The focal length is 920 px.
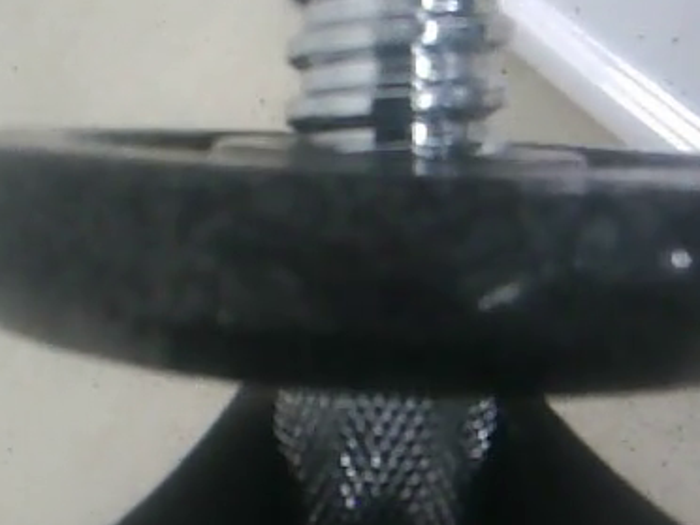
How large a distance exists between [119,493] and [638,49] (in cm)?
17.5

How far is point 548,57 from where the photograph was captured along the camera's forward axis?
9.55 inches

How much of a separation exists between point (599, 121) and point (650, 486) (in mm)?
89

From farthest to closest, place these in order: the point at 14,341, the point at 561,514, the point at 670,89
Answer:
1. the point at 14,341
2. the point at 670,89
3. the point at 561,514

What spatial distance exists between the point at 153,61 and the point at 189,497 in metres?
0.230

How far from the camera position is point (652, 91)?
0.741 feet

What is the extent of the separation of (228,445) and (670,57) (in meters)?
0.174

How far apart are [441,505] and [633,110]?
0.518 ft

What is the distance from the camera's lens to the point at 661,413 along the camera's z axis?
7.81 inches

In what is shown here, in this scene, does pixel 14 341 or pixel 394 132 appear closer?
pixel 394 132

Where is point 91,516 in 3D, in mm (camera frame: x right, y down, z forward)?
(-67, 66, 245)

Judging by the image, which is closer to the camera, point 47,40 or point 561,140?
point 561,140

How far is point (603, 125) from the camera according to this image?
0.229 meters

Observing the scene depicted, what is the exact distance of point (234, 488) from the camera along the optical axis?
0.090 m

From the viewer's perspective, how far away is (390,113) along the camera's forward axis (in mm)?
91

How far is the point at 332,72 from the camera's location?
93 mm

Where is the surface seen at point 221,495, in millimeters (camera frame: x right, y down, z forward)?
(-12, 22, 89)

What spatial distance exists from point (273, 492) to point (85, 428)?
174mm

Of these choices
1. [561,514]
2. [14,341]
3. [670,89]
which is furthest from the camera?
[14,341]

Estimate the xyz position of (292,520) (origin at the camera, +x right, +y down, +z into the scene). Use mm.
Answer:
(-6, 27, 96)

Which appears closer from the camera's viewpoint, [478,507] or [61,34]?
[478,507]

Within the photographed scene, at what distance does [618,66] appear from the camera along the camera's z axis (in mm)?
233

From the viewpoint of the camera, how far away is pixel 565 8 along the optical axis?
0.246m
